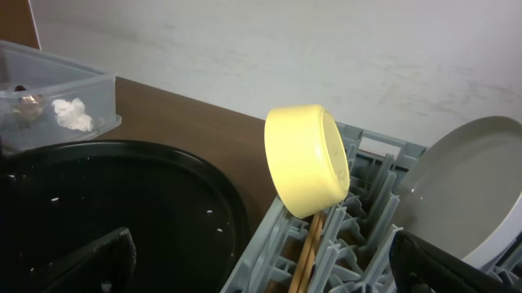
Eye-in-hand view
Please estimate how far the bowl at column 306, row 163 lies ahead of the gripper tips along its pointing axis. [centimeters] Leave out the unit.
11.6
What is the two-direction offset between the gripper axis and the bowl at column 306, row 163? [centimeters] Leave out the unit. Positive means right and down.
3.7, 3.0
